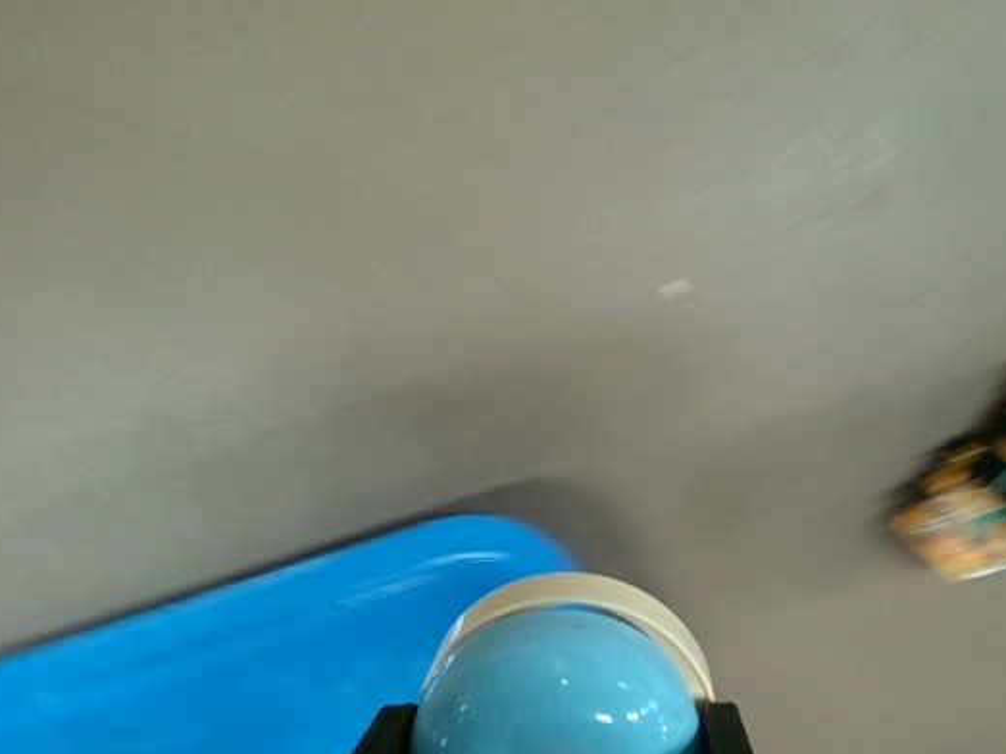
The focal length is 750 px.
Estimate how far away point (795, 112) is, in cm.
23.4
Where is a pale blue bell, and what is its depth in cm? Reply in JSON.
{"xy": [554, 753], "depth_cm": 12.8}
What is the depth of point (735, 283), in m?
0.25
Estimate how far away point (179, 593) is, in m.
0.28
